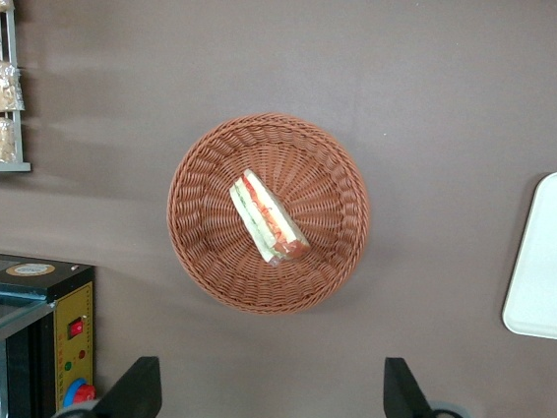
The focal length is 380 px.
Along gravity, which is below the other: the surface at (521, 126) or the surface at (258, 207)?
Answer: The surface at (521, 126) is lower.
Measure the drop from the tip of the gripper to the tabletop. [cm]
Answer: The tips are 44.9 centimetres up.
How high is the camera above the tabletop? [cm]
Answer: It's 59.7 centimetres up.
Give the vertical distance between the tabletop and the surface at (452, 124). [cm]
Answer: It's 0.0 centimetres up.
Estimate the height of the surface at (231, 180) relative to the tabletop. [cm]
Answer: Its height is 1.5 centimetres.
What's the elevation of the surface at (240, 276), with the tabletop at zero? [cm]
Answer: Its height is 1.7 centimetres.
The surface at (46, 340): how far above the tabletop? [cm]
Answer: It's 12.4 centimetres up.
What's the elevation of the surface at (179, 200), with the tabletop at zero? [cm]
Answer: It's 4.8 centimetres up.
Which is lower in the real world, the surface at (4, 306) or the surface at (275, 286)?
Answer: The surface at (275, 286) is lower.
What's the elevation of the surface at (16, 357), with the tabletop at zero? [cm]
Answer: It's 13.7 centimetres up.
